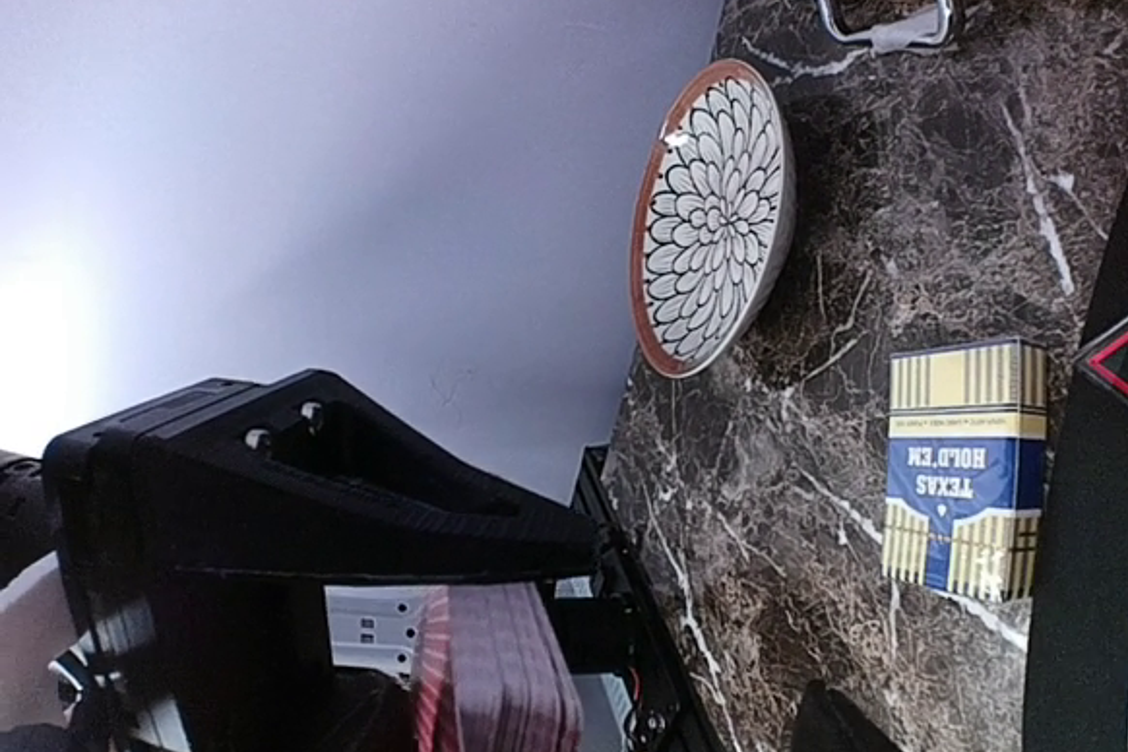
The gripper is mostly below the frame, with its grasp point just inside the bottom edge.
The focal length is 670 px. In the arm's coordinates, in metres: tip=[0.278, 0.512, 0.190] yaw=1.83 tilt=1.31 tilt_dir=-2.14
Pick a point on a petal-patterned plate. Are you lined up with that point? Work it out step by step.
Petal-patterned plate: pixel (718, 204)
Where the gripper would land, going straight down: (605, 727)
Gap right in the picture ≈ -0.213 m, ignoring height (the point only appears right of the landing spot because of the viewpoint)
Gap up in the picture ≈ 0.280 m
Picture right, in the arm's axes = (cos(yaw), sin(yaw)) = (cos(1.83), sin(1.83)) = (-0.256, 0.967)
Picture up, in the arm's axes = (-sin(yaw), cos(yaw)) = (-0.967, -0.256)
Move = gap right × picture right + gap up × picture up = -0.213 × (-0.256, 0.967) + 0.280 × (-0.967, -0.256) = (-0.216, -0.278) m
Goal = tip + move = (0.278, 0.512) + (-0.216, -0.278) = (0.062, 0.234) m
Length of the move = √((-0.216)² + (-0.278)²) = 0.352 m
Lined up (within 0.02 m)? 0.352 ≥ 0.02, so no
